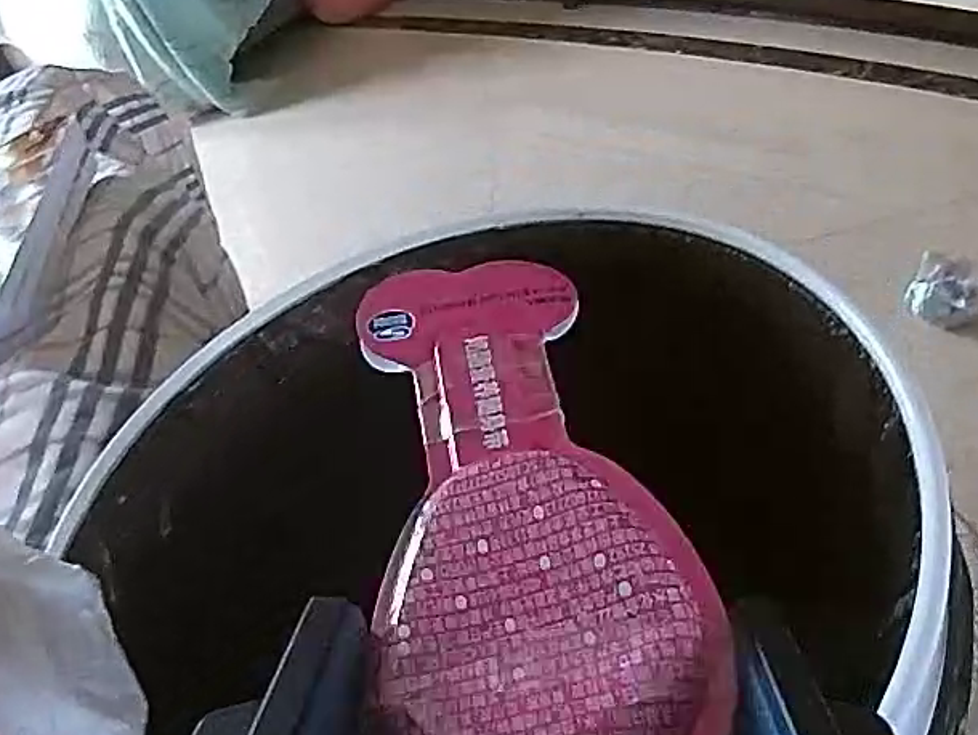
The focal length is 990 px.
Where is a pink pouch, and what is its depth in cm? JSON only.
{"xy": [539, 617], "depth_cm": 11.1}
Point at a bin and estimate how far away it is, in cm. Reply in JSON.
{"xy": [932, 552], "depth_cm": 14.9}
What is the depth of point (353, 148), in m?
1.485
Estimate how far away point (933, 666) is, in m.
0.139
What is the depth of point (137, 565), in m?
0.233
